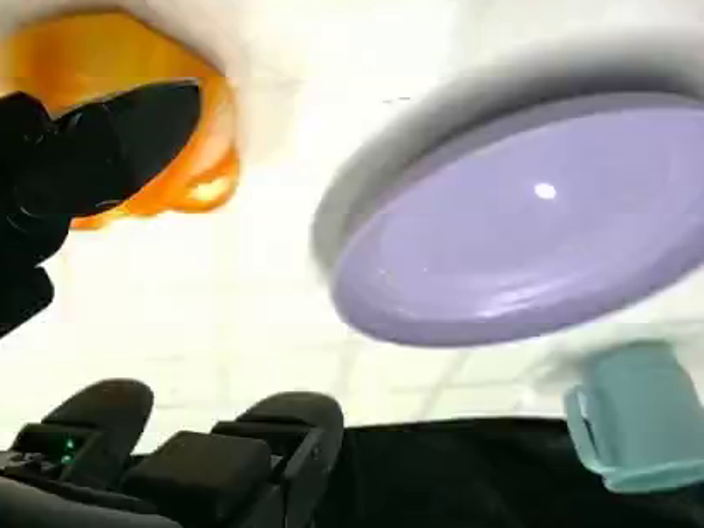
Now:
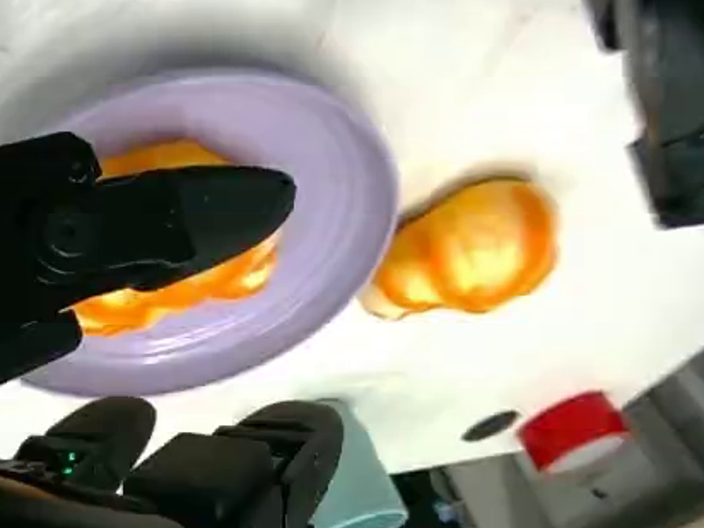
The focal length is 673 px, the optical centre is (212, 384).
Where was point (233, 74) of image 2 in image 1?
[607, 109]
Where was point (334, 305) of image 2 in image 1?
[674, 273]
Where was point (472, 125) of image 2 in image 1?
out of view
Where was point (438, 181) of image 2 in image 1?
out of view
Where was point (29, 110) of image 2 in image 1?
[411, 140]
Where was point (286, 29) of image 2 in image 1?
[668, 47]
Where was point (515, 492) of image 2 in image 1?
out of view
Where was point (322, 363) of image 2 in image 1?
[648, 311]
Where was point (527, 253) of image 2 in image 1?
out of view
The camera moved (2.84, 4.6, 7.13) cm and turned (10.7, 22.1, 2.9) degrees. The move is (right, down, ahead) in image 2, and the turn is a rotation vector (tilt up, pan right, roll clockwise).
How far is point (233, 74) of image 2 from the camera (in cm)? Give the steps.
In image 1: (607, 109)
Lens distortion: small
With the camera's turn undone = (607, 109) rotated by (-10.7, -22.1, -2.9) degrees = (290, 262)
Parallax in y = 262 - 74 = 188 px
Pixels from centre = 262 - 384 = -122 px
Depth = (focal length * move down - pixels from centre * move ahead) / parallax = (673 * 4.6 - (-122) * 7.13) / 188 = (3095.8 - (-869.86)) / 188 = 3965.66 / 188 = 21.1 cm
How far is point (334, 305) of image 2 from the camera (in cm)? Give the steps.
In image 1: (674, 273)
Lens distortion: too large to triangulate
Depth by eye ≈ 34.3 cm
